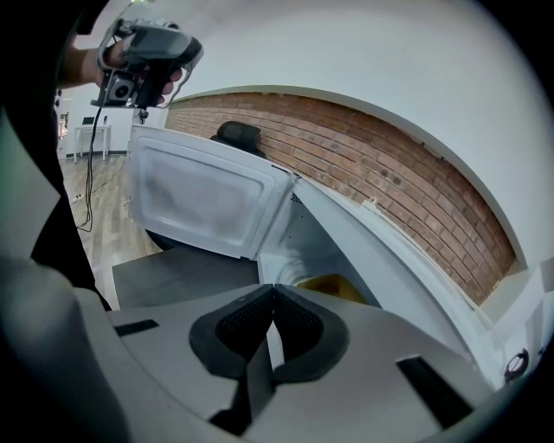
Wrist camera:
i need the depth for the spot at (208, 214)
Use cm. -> Somewhere near 25.1 cm.
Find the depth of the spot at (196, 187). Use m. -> Close to 0.219 m.
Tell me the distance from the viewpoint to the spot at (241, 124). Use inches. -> About 29.5 in.
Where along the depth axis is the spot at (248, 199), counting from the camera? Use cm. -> Estimated at 24.6 cm.
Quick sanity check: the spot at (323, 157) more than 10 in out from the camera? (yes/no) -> Yes
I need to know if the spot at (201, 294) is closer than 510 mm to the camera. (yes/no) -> Yes
